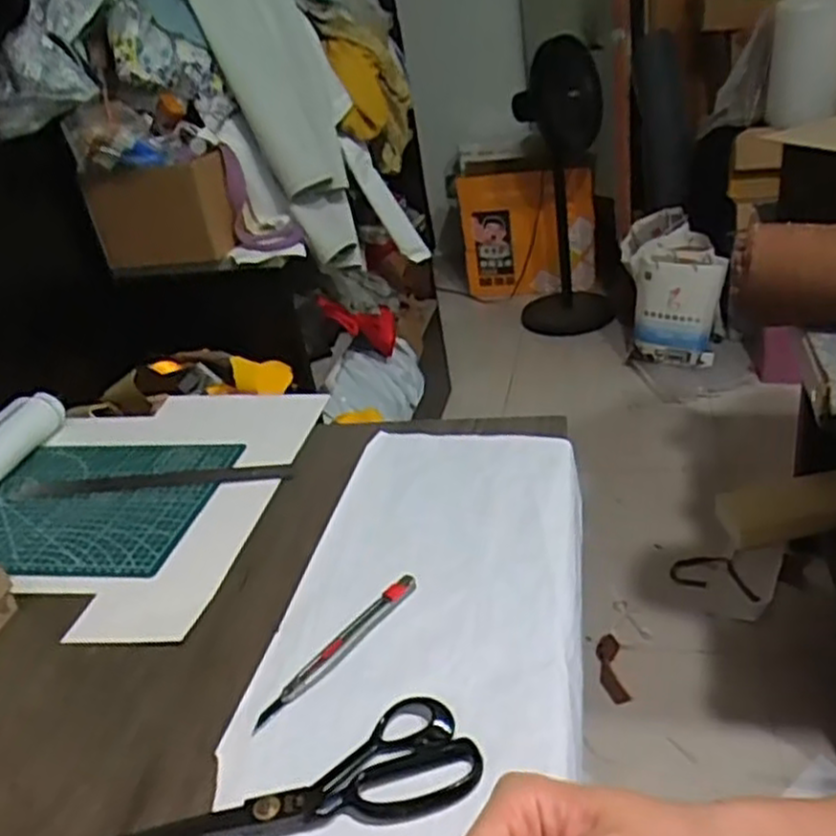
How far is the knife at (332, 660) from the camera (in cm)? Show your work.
Edge pixels: (254, 727), (413, 577)
Real size across the line of sight ≈ 17.0 cm
Size in pixels = √((413 - 254)² + (727 - 577)²) = 219 px
Focal length ≈ 770 px
Depth = focal length · real size / size in pixels = 770 · 17.0 / 219 = 59.8 cm
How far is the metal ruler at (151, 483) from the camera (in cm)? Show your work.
Edge pixels: (14, 491), (291, 472)
Real size across the line of sight ≈ 30.2 cm
Size in pixels = √((291 - 14)² + (491 - 472)²) = 278 px
Depth = focal length · real size / size in pixels = 770 · 30.2 / 278 = 83.6 cm
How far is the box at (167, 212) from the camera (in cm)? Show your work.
Edge pixels: (95, 230), (231, 206)
Real size across the line of sight ≈ 22.8 cm
Size in pixels = √((231 - 95)² + (230 - 206)²) = 138 px
Depth = focal length · real size / size in pixels = 770 · 22.8 / 138 = 127.2 cm
